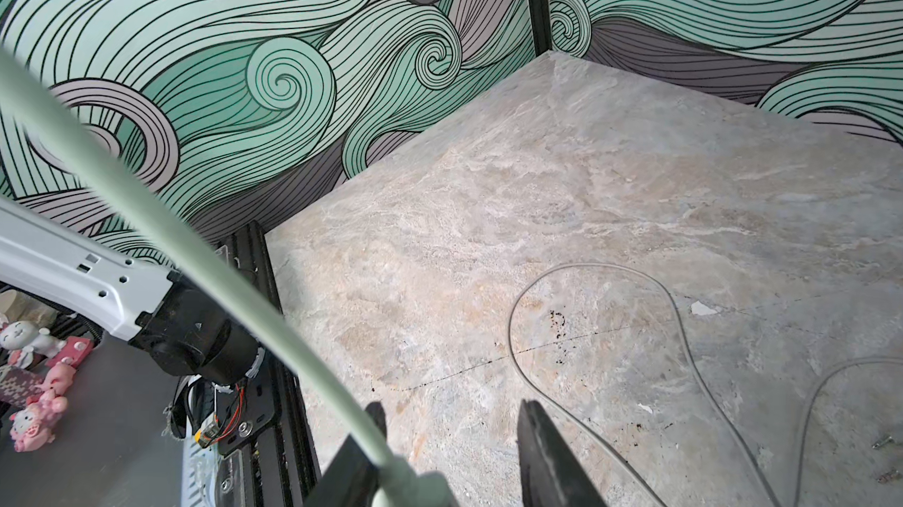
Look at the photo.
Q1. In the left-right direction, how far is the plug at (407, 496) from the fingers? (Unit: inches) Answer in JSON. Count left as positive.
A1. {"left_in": 0.3}

